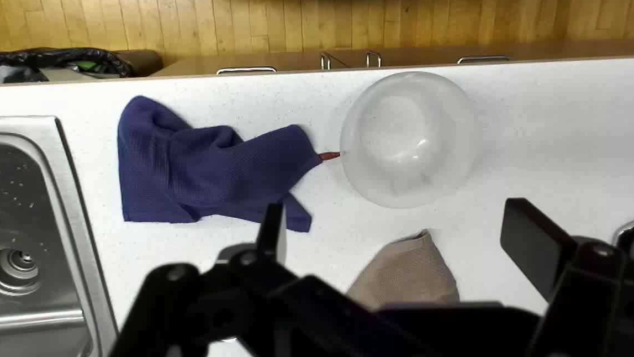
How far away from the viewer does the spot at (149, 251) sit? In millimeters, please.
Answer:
roughly 667 mm
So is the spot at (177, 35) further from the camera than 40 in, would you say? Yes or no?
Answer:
yes
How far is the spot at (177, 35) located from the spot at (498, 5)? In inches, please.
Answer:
roughly 44.3 in
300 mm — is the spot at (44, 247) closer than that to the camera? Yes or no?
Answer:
no
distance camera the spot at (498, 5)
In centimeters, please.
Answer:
roughly 144.0 cm
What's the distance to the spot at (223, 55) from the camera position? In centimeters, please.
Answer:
roughly 139.8 cm
